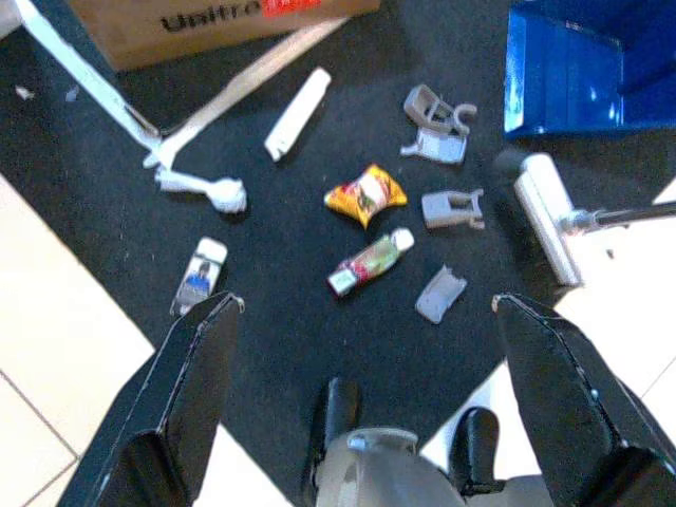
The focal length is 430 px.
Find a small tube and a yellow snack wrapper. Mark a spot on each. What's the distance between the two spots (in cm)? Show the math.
Small tube: pixel (370, 263), depth ≈ 68.3 cm
Yellow snack wrapper: pixel (364, 194), depth ≈ 67.2 cm
Gap across the image ≈ 10.9 cm
Depth gap = 68.3 − 67.2 = 1.1 cm
Total distance = √(gap across the image² + depth gap²) = √(10.9² + 1.1²) = 11.0 cm
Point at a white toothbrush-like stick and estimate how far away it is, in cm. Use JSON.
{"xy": [297, 115], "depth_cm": 68.7}
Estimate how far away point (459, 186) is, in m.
0.743
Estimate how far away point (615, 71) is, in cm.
82.3
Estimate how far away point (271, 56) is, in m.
0.721
